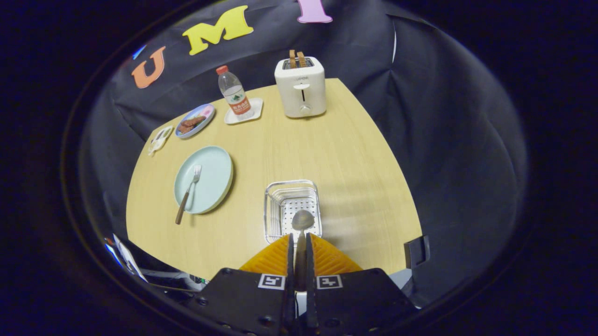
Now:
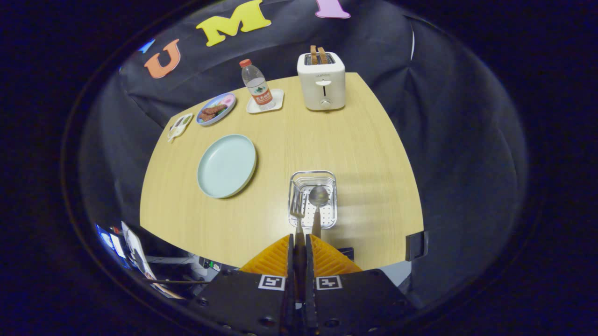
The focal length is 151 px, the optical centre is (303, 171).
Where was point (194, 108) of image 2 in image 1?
[174, 120]
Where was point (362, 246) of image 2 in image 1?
[356, 260]
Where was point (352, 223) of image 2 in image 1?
[340, 235]
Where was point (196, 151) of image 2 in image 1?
[175, 164]
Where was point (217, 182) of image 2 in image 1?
[194, 196]
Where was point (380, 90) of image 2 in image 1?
[362, 95]
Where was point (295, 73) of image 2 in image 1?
[274, 80]
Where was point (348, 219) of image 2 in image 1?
[335, 231]
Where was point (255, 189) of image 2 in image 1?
[233, 203]
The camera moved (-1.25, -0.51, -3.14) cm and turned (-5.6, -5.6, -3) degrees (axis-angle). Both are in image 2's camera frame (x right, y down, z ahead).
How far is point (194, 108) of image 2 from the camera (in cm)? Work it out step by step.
Same point in image 1: (174, 120)
Lens distortion: too large to triangulate
Estimated depth ≈ 63.0 cm
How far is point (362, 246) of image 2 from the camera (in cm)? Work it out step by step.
Same point in image 1: (356, 260)
Lens distortion: too large to triangulate
Estimated depth ≈ 26.0 cm
